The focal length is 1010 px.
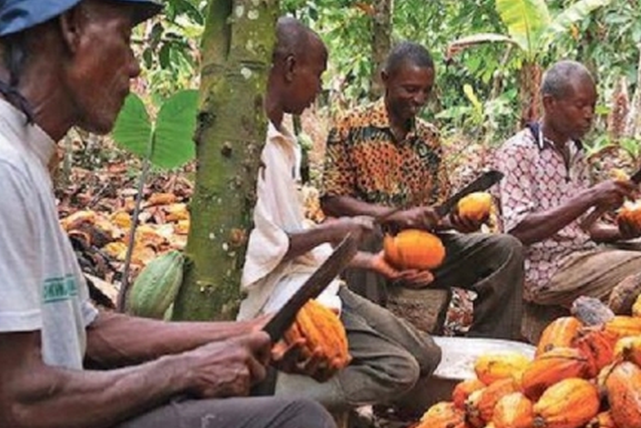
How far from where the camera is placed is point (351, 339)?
11.4 ft

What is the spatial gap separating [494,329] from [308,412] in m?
2.80

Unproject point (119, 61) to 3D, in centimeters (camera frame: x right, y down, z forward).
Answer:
(-36, -28, 182)

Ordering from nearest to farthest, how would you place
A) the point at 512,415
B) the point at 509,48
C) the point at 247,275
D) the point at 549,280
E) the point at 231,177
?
the point at 231,177 < the point at 512,415 < the point at 247,275 < the point at 549,280 < the point at 509,48

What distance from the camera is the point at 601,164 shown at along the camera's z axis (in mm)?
10383

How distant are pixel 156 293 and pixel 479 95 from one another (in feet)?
53.2

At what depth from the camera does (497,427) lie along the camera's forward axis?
2534 millimetres

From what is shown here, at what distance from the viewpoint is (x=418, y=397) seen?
154 inches

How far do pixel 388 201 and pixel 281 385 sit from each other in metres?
1.47

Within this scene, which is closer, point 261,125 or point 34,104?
point 34,104

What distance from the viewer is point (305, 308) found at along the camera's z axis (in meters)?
2.67

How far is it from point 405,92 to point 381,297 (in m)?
0.91

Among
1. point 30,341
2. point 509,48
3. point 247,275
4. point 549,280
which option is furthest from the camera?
point 509,48

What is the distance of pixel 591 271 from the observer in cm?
449

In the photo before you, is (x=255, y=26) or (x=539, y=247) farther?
(x=539, y=247)

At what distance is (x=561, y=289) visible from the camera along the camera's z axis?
457cm

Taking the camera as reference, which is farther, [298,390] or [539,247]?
[539,247]

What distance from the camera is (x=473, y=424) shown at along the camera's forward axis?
9.00 feet

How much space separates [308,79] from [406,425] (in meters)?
1.46

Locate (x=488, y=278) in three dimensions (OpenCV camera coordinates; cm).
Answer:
(75, 29, 448)

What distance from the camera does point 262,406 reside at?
6.09ft

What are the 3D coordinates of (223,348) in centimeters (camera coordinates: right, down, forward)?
(-18, 25, 189)

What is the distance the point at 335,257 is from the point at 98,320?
21.3 inches
